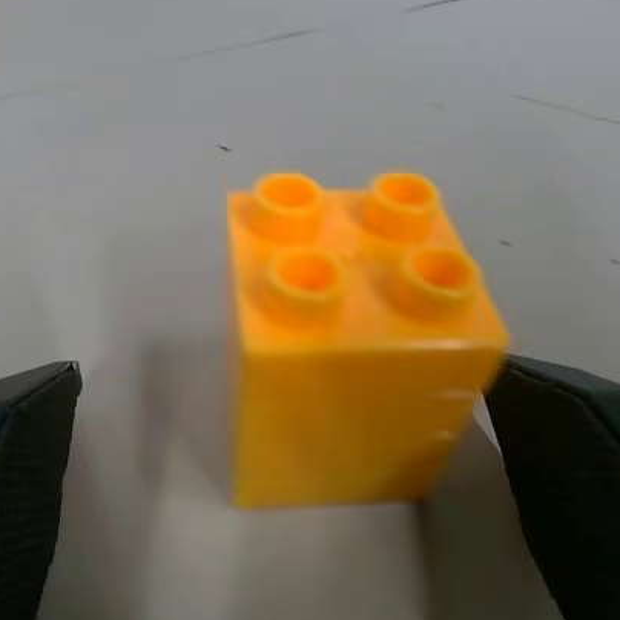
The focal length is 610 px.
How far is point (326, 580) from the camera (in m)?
0.09
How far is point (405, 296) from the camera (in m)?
0.07
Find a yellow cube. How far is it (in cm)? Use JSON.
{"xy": [372, 333], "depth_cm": 7.0}
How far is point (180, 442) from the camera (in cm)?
9.8
